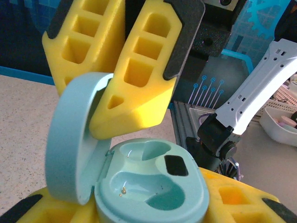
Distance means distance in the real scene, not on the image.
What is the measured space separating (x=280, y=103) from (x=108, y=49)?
2.821ft

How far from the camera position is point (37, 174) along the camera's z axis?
357mm

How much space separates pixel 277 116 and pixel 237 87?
0.744ft

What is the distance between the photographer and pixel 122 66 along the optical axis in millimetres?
71

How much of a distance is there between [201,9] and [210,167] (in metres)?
0.417

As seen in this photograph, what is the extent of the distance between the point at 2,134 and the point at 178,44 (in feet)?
1.621

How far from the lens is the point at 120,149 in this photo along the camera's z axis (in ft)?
0.269

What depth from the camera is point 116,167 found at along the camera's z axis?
6.7cm

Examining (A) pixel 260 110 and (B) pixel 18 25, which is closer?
(B) pixel 18 25

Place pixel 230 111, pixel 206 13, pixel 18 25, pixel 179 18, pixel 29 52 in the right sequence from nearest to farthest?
pixel 179 18, pixel 206 13, pixel 230 111, pixel 18 25, pixel 29 52

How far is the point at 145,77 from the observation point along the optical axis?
7.7 centimetres

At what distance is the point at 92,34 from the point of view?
0.083 meters

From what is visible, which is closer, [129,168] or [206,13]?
[129,168]

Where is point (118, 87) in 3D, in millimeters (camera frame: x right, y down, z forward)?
(-11, -9, 69)

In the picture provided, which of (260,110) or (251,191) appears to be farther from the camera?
(260,110)

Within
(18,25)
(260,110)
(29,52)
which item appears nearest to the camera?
(18,25)

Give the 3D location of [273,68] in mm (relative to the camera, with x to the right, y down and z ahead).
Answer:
(233, -79, 332)

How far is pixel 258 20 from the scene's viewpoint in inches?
22.35

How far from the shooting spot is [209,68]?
0.656 meters

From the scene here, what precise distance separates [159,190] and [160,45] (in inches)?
2.19

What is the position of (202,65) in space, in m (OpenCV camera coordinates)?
(0.037, -0.031, 0.121)

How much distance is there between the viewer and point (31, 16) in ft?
1.843

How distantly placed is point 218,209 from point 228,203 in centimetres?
1.6
